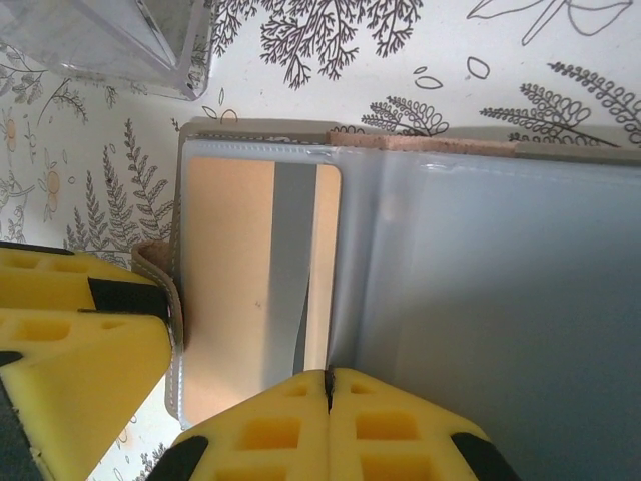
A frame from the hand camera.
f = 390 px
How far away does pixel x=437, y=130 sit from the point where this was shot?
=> 3.3 inches
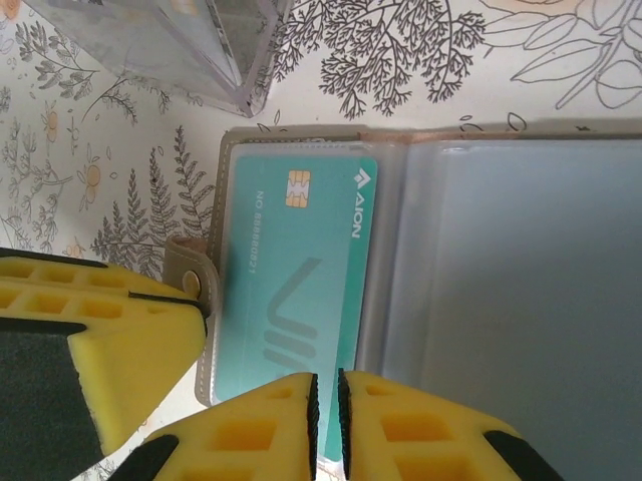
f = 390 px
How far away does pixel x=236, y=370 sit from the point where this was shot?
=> 5.3 inches
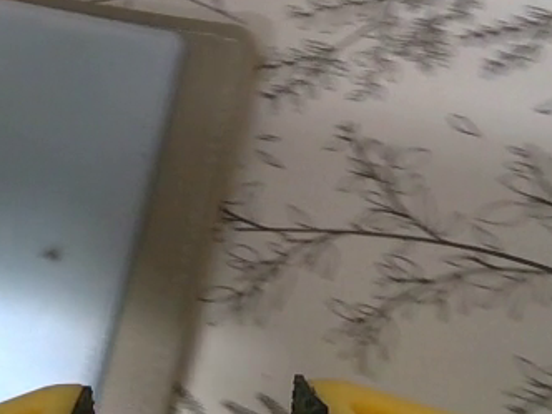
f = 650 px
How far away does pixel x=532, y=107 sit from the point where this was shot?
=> 5.0 inches
